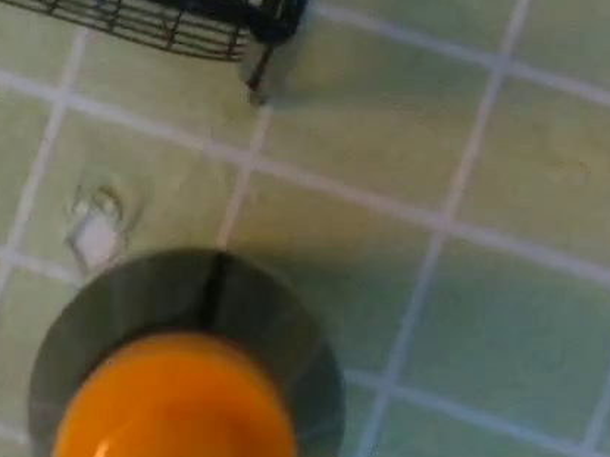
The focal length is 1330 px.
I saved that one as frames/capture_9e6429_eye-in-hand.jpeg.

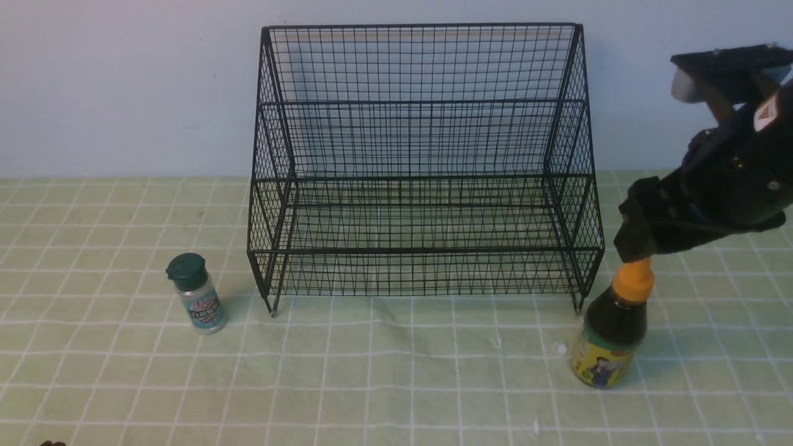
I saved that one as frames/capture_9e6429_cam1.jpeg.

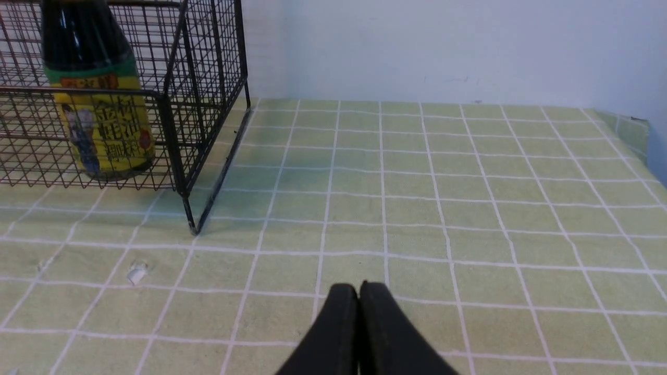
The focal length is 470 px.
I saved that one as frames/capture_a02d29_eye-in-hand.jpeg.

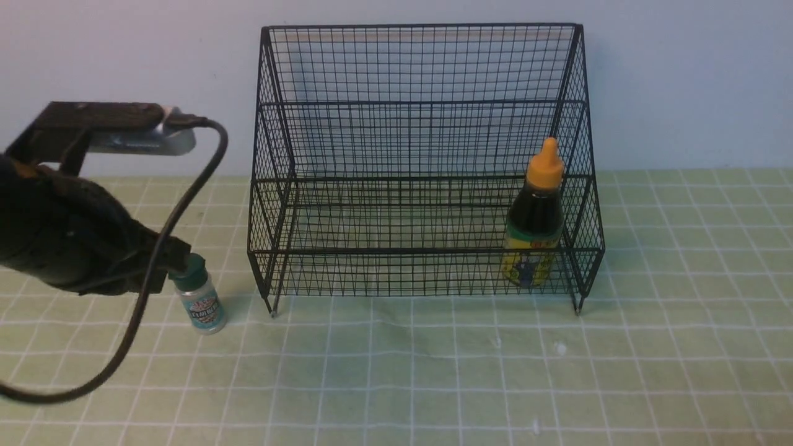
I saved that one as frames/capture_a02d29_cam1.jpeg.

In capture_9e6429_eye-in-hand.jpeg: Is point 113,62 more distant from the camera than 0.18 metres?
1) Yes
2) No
1
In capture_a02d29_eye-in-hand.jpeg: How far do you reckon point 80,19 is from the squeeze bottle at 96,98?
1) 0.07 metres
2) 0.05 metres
2
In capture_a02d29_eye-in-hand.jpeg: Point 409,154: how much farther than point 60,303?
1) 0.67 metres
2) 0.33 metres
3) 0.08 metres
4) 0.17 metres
4
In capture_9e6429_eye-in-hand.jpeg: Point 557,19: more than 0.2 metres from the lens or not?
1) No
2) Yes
2
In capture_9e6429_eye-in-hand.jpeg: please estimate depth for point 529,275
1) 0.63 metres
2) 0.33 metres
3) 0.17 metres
2
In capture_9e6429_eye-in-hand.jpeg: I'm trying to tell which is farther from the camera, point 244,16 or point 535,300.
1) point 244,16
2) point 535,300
2
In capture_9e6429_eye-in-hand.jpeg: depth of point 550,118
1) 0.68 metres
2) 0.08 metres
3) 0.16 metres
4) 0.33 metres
4
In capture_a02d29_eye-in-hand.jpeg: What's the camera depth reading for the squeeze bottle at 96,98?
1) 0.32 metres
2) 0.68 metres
1
